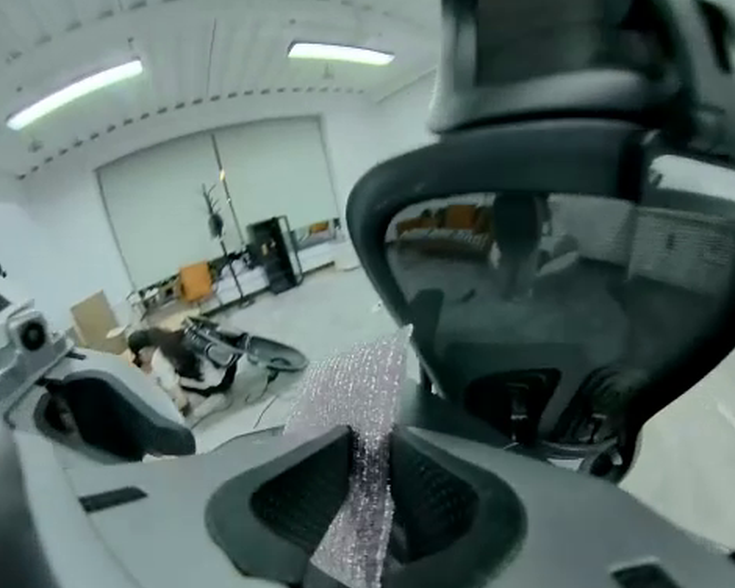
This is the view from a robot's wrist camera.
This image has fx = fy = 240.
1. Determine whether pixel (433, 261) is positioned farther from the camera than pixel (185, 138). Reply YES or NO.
NO
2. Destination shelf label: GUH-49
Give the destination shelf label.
The destination shelf label is GUH-49.
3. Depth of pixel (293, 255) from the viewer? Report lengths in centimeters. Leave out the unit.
341
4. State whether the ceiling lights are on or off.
The ceiling lights are on.
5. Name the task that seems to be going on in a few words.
Wiping an office chair with a cloth
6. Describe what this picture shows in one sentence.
A gripper holds a sparkly, light-colored cloth beside a black mesh-backed office chair in a white room, with a person low to the floor near another chair in the background.
